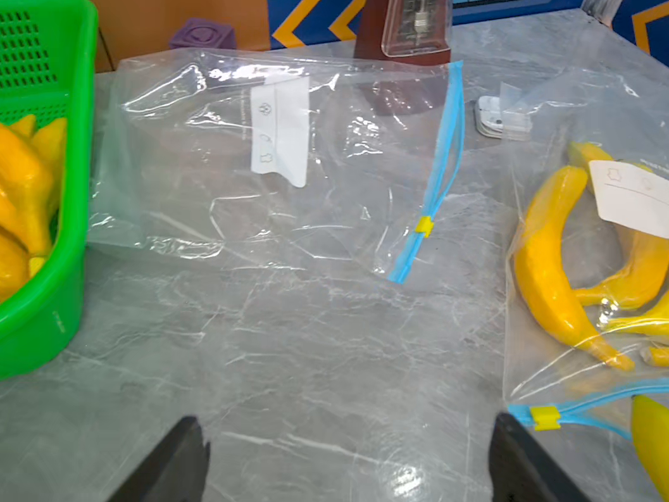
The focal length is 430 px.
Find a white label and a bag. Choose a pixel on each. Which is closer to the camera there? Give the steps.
White label: pixel (638, 200), depth ≈ 31.6 cm
Bag: pixel (268, 161), depth ≈ 37.2 cm
Compare the depths: 31.6 < 37.2
Answer: white label
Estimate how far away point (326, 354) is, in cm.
30.2
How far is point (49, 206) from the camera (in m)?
0.288
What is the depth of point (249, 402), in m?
0.278
